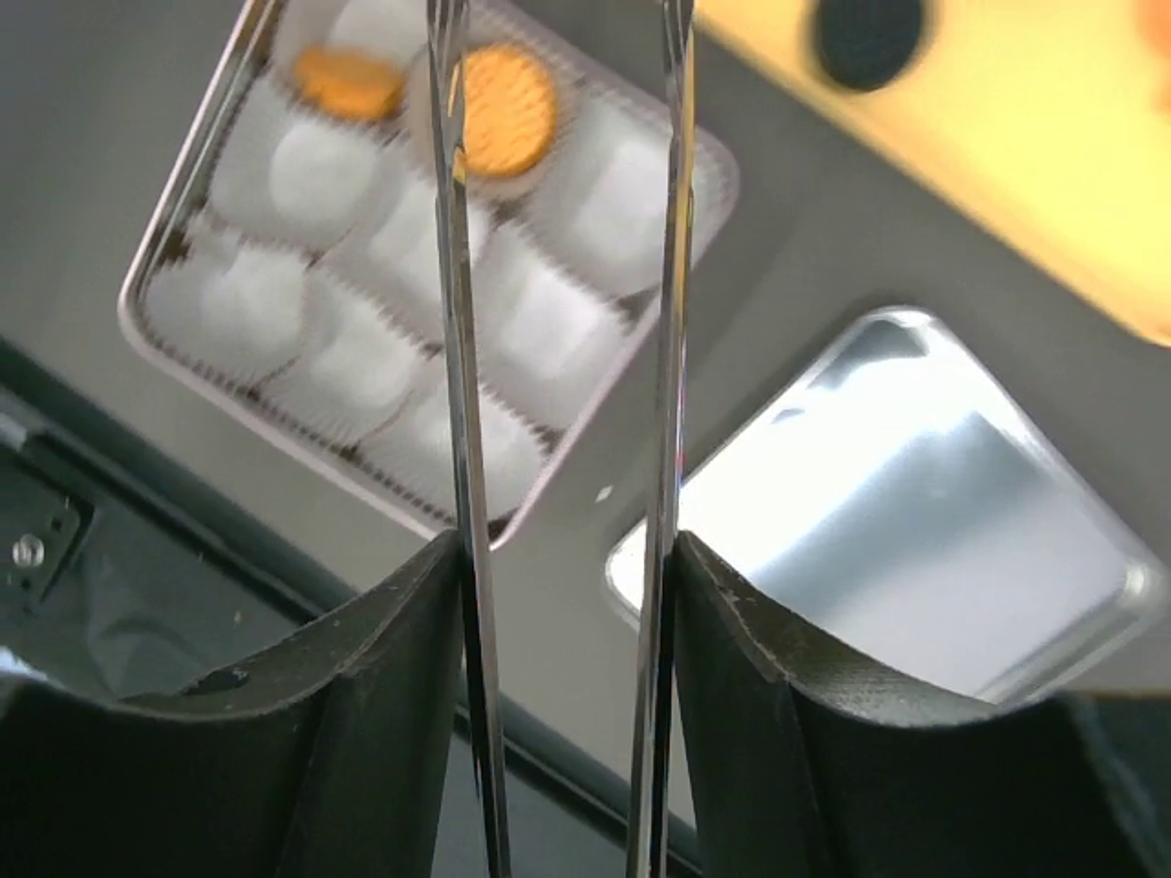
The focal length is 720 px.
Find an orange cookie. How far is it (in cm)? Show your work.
Position in the image: (352, 83)
Edges: (297, 79), (401, 89)
Size in pixels = √((401 - 297)² + (89 - 79)²) = 104 px
Actual size ≈ 4.0 cm
Distance = focal length × actual size / size in pixels = 720 × 4.0 / 104 = 27.7 cm
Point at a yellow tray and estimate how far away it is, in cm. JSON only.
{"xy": [1031, 114], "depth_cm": 28.2}
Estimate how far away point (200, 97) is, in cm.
31.6
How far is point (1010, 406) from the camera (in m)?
0.31
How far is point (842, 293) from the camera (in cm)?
30.7
